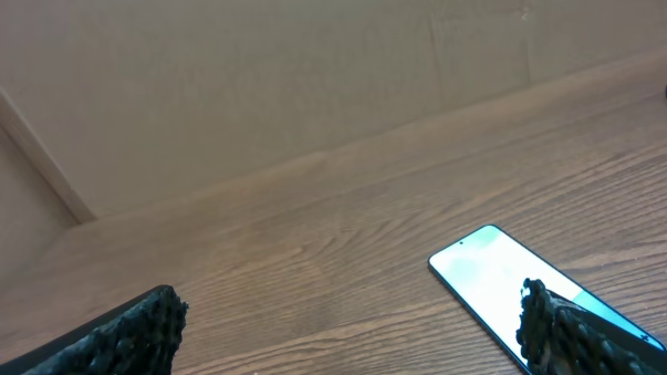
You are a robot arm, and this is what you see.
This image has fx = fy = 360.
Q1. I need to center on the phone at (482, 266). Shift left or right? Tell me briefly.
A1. The phone at (482, 266)? right.

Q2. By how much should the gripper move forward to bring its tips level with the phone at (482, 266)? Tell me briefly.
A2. Still 6.6in.

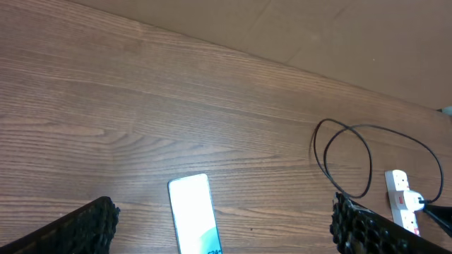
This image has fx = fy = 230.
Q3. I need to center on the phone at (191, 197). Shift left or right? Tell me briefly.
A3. The phone at (191, 197)? left.

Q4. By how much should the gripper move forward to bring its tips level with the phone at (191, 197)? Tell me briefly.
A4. Still 10.1in.

